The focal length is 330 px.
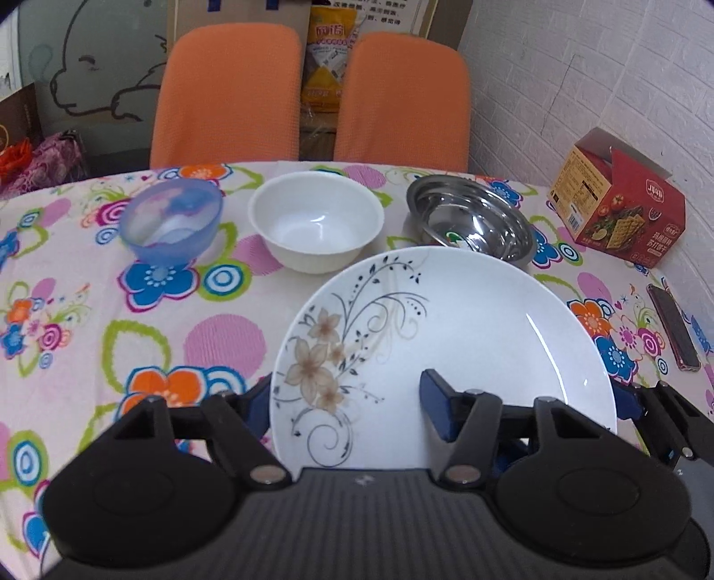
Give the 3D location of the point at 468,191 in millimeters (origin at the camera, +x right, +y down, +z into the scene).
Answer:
(111, -116, 345)

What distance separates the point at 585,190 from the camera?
0.385 m

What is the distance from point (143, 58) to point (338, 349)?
140.3 centimetres

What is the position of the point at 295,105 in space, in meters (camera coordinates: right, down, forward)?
(-0.166, -0.431, 0.652)

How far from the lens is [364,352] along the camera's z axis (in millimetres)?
154

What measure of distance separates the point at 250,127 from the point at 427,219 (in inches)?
22.18

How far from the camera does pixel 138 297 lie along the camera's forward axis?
0.228m

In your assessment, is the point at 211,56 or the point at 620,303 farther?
the point at 211,56

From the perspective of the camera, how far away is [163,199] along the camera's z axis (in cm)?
26.1

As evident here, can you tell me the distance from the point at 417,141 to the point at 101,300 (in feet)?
2.634

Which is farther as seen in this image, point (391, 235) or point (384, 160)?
point (384, 160)

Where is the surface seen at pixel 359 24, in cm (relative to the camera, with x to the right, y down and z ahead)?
(-3.4, -95.6, 87.7)

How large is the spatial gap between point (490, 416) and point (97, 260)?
341 millimetres

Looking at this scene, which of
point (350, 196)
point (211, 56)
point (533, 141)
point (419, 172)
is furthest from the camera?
point (533, 141)

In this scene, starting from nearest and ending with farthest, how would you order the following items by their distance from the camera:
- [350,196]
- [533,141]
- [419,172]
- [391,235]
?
[350,196] < [391,235] < [419,172] < [533,141]

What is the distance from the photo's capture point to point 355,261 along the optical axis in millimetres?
297

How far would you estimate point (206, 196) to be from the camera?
26.5 centimetres

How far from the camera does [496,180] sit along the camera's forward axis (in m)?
0.474

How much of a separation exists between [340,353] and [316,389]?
2.1 centimetres

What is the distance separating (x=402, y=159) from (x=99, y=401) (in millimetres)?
839

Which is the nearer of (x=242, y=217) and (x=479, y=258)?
(x=479, y=258)

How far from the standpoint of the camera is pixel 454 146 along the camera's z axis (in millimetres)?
831

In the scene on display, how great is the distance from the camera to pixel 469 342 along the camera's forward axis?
16.9 cm
